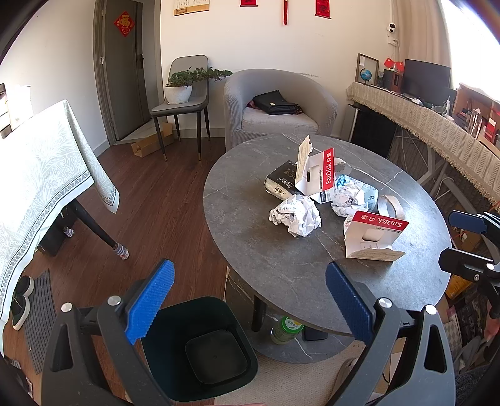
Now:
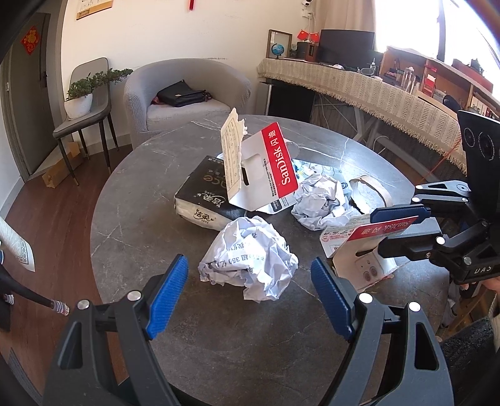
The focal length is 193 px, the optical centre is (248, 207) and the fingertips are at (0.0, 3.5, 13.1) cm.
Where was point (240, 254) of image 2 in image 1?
[292, 206]
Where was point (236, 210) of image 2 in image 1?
[297, 192]
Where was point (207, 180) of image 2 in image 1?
[286, 173]
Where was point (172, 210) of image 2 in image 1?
[261, 186]
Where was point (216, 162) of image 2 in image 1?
[293, 165]
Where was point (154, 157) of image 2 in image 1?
[253, 153]
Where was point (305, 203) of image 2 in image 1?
[337, 198]
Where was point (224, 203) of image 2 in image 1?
[292, 187]
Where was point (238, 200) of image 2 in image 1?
[300, 187]
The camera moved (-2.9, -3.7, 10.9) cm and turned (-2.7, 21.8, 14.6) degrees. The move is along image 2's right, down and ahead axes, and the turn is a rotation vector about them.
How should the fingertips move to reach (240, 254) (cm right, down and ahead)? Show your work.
In image 1: (292, 206)
Lens distortion: small
Without the rotation = (292, 206) rotated by (2.7, -21.8, -14.6) degrees = (216, 195)
Shift in y = 195 − 254 = -59 px
Pixels from centre = 195 − 207 = -12 px
Depth = (focal length × move down − pixels from centre × move ahead) ÷ shift = (193 × (-3.7) − (-12) × 10.9) ÷ (-59) = (-714.1 − (-130.8)) ÷ (-59) = -583.3 ÷ (-59) = 9.9 cm
Right of the camera = (x − centre x) × depth ÷ focal length = (240 − 248) × 9.9 ÷ 193 = -0.4 cm
Down from the camera = (y − centre y) × depth ÷ focal length = (254 − 207) × 9.9 ÷ 193 = 2.4 cm
Offset = (right, down, depth) − fingertips = (-0.4, 2.4, 9.9) − (0.0, 3.5, 13.1) = (-0.4, -1.1, -3.2) cm
If I closed now, would that point be between the fingertips? maybe
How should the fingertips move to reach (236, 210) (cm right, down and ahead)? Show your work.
In image 1: (297, 192)
Lens distortion: small
Without the rotation = (297, 192) rotated by (2.7, -21.8, -14.6) degrees = (217, 181)
Shift in y = 181 − 210 = -29 px
Pixels from centre = 181 − 207 = -26 px
Depth = (focal length × move down − pixels from centre × move ahead) ÷ shift = (193 × (-3.7) − (-26) × 10.9) ÷ (-29) = (-714.1 − (-283.4)) ÷ (-29) = -430.7 ÷ (-29) = 14.9 cm
Right of the camera = (x − centre x) × depth ÷ focal length = (236 − 248) × 14.9 ÷ 193 = -0.9 cm
Down from the camera = (y − centre y) × depth ÷ focal length = (210 − 207) × 14.9 ÷ 193 = 0.2 cm
Offset = (right, down, depth) − fingertips = (-0.9, 0.2, 14.9) − (0.0, 3.5, 13.1) = (-0.9, -3.3, 1.8) cm
If I closed now, would that point be between the fingertips? no
